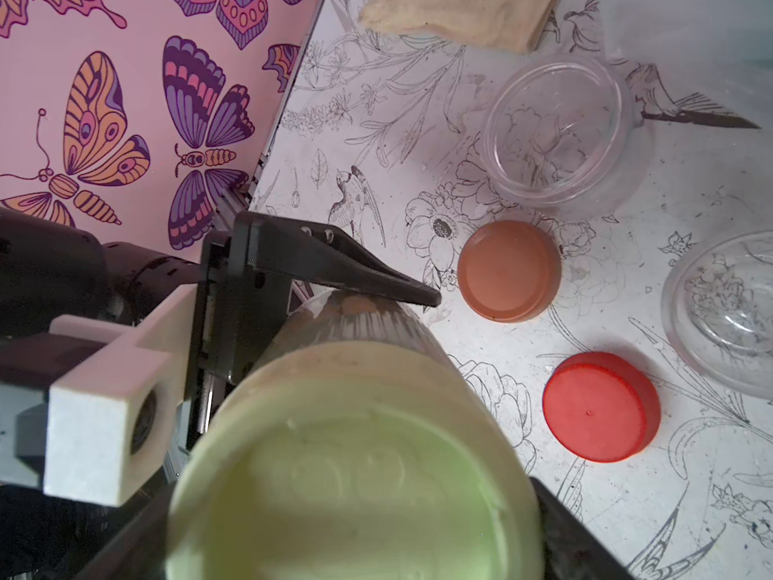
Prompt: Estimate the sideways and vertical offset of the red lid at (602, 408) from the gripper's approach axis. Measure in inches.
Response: 6.8 in to the right, 4.1 in down

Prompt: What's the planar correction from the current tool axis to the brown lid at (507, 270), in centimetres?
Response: 12.9 cm to the right, 4.7 cm down

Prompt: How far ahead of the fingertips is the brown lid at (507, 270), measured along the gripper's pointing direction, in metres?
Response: 0.234 m

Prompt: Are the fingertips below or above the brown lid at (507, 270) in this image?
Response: below

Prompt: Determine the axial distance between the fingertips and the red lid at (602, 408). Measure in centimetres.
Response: 14.2 cm

